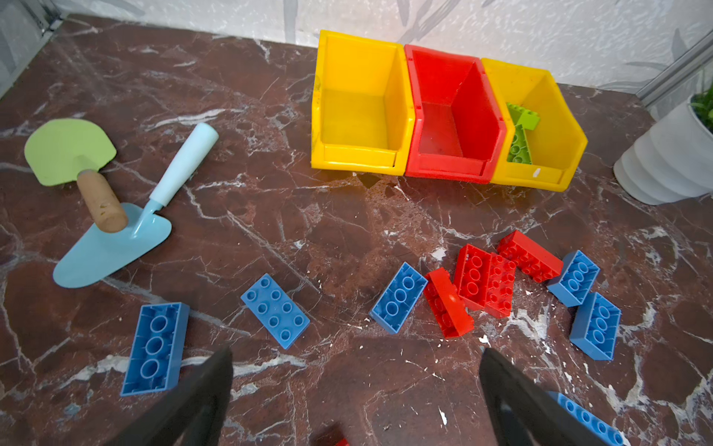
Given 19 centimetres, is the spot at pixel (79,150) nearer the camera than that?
No
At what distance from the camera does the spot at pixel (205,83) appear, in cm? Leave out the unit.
37.1
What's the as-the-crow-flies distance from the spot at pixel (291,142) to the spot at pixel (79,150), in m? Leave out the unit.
0.238
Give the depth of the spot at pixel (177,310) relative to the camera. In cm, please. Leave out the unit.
23.2
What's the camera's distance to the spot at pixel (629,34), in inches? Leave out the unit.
19.3
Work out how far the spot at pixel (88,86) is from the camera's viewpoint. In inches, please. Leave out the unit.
13.2
